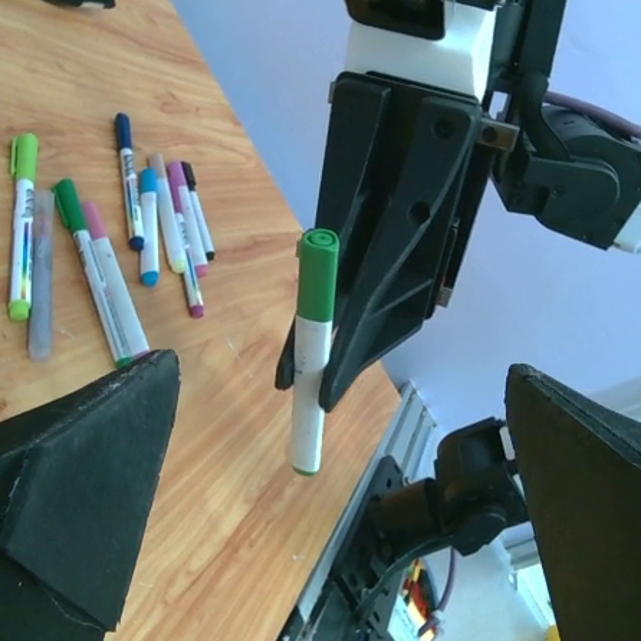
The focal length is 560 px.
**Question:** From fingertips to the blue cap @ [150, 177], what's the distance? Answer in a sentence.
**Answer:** The blue cap @ [150, 177] is 37.7 cm away.

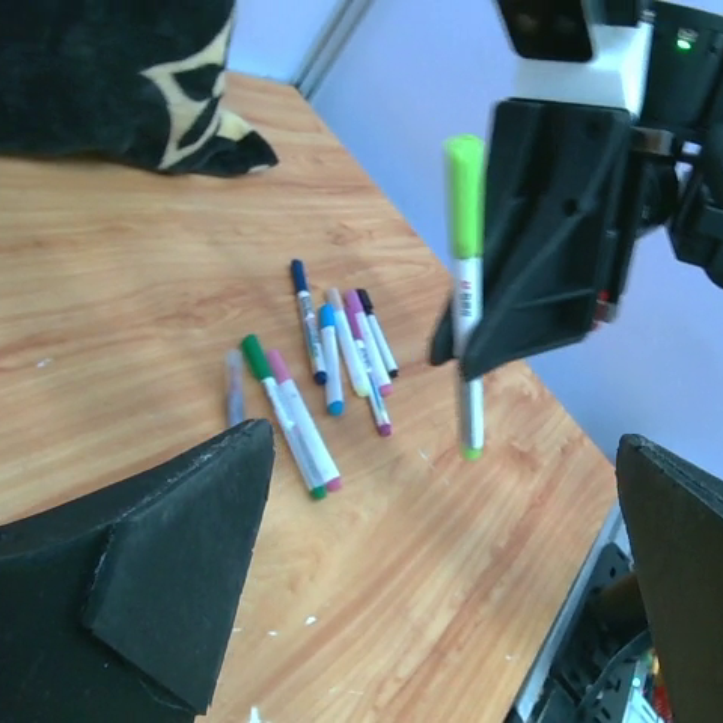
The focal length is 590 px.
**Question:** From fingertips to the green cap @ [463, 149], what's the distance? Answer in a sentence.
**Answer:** The green cap @ [463, 149] is 10.2 cm away.

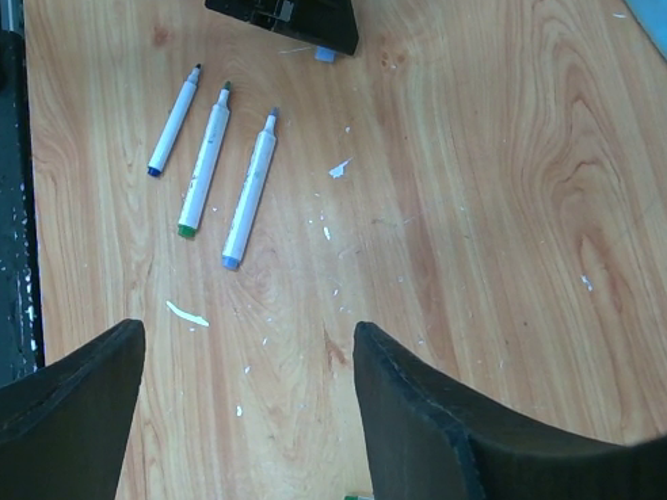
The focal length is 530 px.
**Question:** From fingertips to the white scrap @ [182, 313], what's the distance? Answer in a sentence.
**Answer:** The white scrap @ [182, 313] is 21.1 cm away.

